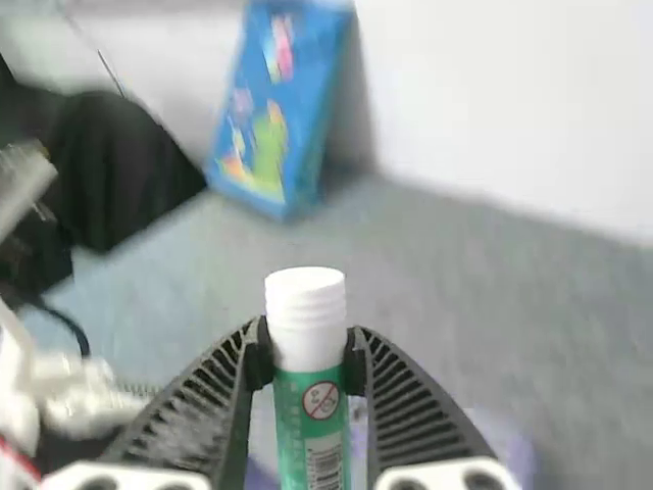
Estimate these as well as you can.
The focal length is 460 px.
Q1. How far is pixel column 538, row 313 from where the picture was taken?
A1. It's roughly 0.421 m from the lens.

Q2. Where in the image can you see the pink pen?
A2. I don't see any pink pen in this image.

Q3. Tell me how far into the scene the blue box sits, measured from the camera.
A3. That's 0.692 m.

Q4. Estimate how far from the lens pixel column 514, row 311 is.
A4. Somewhere near 0.428 m.

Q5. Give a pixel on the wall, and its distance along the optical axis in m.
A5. column 510, row 92, 0.492 m

